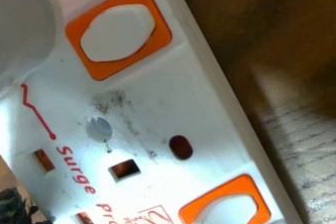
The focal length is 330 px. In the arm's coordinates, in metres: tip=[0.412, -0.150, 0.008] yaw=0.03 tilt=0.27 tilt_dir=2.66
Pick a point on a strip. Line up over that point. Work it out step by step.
Strip: pixel (152, 139)
Spot straight below the gripper: (177, 207)
Error right in the image ≈ -0.004 m
Error up in the image ≈ 0.026 m
Image right, in the arm's axes = (cos(yaw), sin(yaw)) = (cos(0.03), sin(0.03)) = (1.000, 0.030)
Image up, in the arm's axes = (-sin(yaw), cos(yaw)) = (-0.030, 1.000)
Move = error right · image right + error up · image up = -0.004 · (1.000, 0.030) + 0.026 · (-0.030, 1.000) = (-0.005, 0.026) m
Goal = tip + move = (0.412, -0.150) + (-0.005, 0.026) = (0.407, -0.124) m
Distance to move = √((-0.005)² + 0.026²) = 0.026 m
Lined up before moving (within 0.02 m)? 0.026 ≥ 0.02, so no
